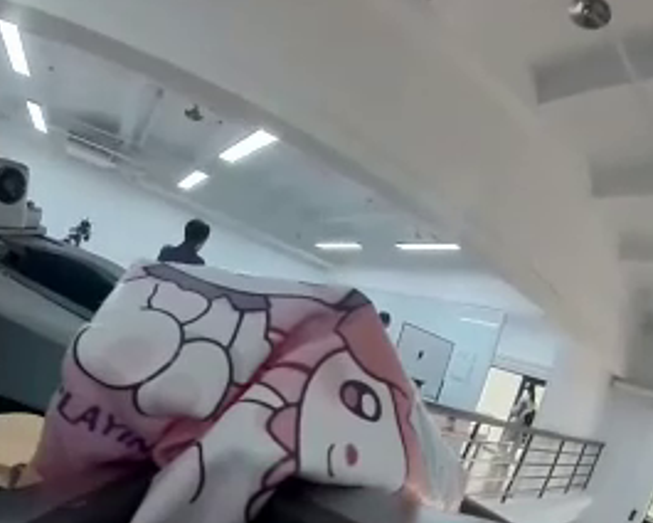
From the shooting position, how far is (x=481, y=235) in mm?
3060

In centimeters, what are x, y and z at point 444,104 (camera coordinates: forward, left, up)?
(273.2, -90.1, 112.7)

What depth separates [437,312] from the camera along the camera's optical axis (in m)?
6.160

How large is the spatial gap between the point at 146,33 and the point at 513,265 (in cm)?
331.5

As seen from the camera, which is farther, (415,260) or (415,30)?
(415,260)

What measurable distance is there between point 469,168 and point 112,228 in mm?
5428

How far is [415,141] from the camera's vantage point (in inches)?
100.91

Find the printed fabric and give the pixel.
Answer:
(218,395)

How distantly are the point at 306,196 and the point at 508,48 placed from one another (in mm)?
3878

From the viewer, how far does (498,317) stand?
222.38 inches

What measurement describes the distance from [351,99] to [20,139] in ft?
19.237

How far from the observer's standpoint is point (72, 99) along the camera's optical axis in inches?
184.32

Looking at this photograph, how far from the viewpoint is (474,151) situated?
9.688ft

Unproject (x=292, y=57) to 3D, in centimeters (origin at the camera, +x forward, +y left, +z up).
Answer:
(198.1, 14.1, 114.2)

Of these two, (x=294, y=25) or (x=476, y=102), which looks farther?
(x=476, y=102)

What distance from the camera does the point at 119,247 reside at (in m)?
5.680

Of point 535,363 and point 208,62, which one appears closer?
point 208,62

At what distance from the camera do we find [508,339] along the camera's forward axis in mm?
5499
